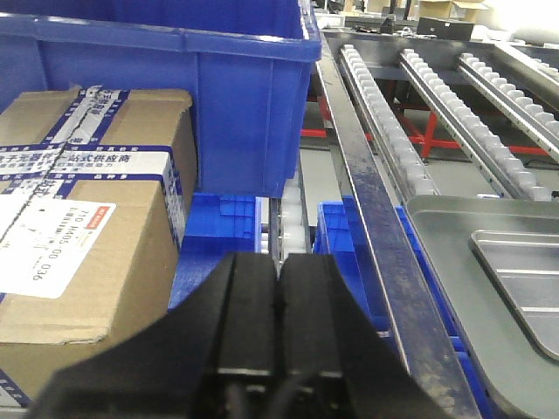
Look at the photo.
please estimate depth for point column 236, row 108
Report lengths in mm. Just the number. 393
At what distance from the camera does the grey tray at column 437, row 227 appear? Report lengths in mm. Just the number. 445
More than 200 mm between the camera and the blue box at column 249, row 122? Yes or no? Yes.
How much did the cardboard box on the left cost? The photo can't tell us what the box cost.
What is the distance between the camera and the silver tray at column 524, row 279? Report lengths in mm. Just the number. 387
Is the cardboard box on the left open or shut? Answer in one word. Shut
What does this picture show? It shows a taped cardboard box, blue plastic containers and grey trays beside metal rails with rows of rollers, with a dark, blurry gripper at the bottom.
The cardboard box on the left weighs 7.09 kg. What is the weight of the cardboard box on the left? 7.09 kg
